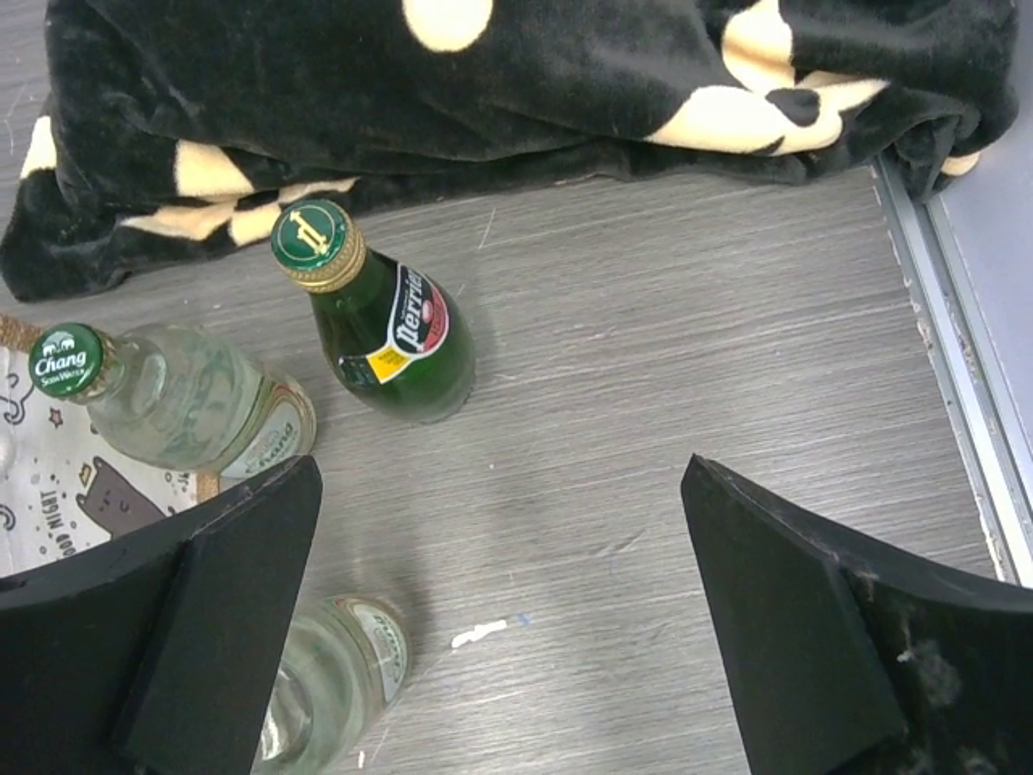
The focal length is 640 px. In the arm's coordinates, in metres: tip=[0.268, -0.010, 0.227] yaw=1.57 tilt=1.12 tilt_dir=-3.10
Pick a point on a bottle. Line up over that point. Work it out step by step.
Bottle: at (393, 330)
Spot straight below the gripper: (537, 520)
Offset right in the picture ≈ -0.051 m
Offset up in the picture ≈ 0.066 m
Picture right, in the arm's axes = (cos(yaw), sin(yaw)) = (cos(1.57), sin(1.57)) = (0.001, 1.000)
Picture up, in the arm's axes = (-sin(yaw), cos(yaw)) = (-1.000, 0.001)
Move = offset right · picture right + offset up · picture up = -0.051 · (0.001, 1.000) + 0.066 · (-1.000, 0.001) = (-0.066, -0.051) m
Goal = tip + move = (0.268, -0.010) + (-0.066, -0.051) = (0.202, -0.061) m
Distance to move = √((-0.066)² + (-0.051)²) = 0.083 m
Lined up already (within 0.02 m)? 0.083 ≥ 0.02, so no
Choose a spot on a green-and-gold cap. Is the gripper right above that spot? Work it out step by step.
Green-and-gold cap: at (317, 242)
Spot straight below the gripper: (537, 520)
Offset right in the picture ≈ -0.060 m
Offset up in the picture ≈ 0.074 m
Picture right, in the arm's axes = (cos(yaw), sin(yaw)) = (cos(1.57), sin(1.57)) = (0.001, 1.000)
Picture up, in the arm's axes = (-sin(yaw), cos(yaw)) = (-1.000, 0.001)
Move = offset right · picture right + offset up · picture up = -0.060 · (0.001, 1.000) + 0.074 · (-1.000, 0.001) = (-0.074, -0.060) m
Goal = tip + move = (0.268, -0.010) + (-0.074, -0.060) = (0.194, -0.070) m
Distance to move = √((-0.074)² + (-0.060)²) = 0.095 m
Lined up (within 0.02 m)? 0.095 ≥ 0.02, so no
